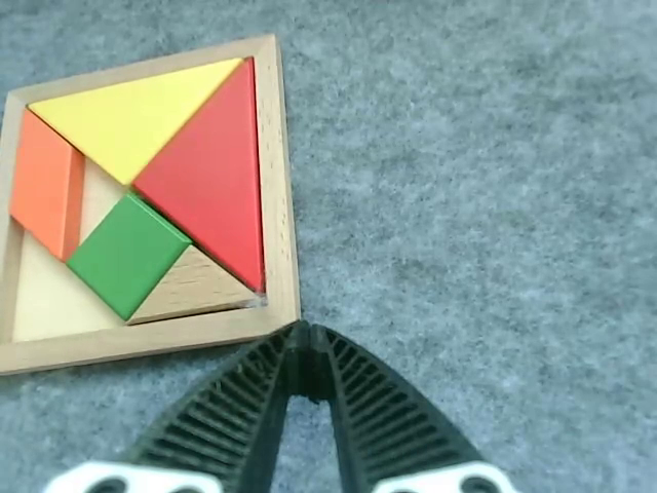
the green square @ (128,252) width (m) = 0.03
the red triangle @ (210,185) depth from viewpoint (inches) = 6
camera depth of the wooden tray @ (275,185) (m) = 0.16
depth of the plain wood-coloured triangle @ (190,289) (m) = 0.15
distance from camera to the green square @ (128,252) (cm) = 16
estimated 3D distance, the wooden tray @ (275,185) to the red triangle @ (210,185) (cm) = 2
